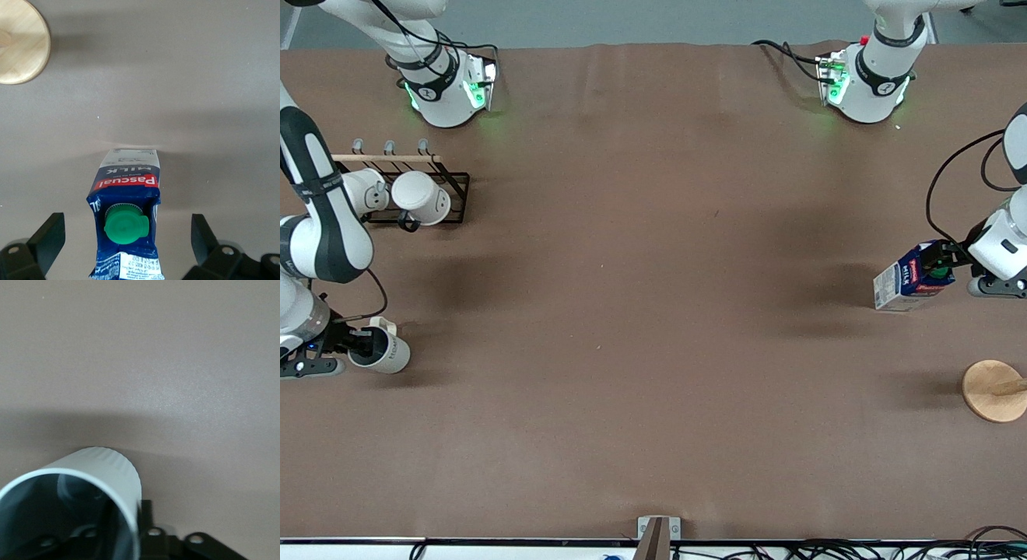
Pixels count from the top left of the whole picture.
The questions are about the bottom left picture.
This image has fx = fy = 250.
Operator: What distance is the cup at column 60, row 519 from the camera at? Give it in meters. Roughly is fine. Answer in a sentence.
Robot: Measured from the camera, the cup at column 60, row 519 is 0.20 m away.
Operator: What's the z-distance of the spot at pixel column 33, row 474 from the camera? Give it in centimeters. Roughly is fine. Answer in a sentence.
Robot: The distance from the camera to the spot at pixel column 33, row 474 is 13 cm.
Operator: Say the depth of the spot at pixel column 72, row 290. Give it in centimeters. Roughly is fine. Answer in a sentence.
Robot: The spot at pixel column 72, row 290 is at a depth of 21 cm.
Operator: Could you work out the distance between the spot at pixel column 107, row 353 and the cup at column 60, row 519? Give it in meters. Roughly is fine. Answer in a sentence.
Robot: The direct distance between the spot at pixel column 107, row 353 and the cup at column 60, row 519 works out to 0.14 m.
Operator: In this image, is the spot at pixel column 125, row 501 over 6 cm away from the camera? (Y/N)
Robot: Y.
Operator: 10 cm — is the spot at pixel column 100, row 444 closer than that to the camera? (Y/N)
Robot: N.
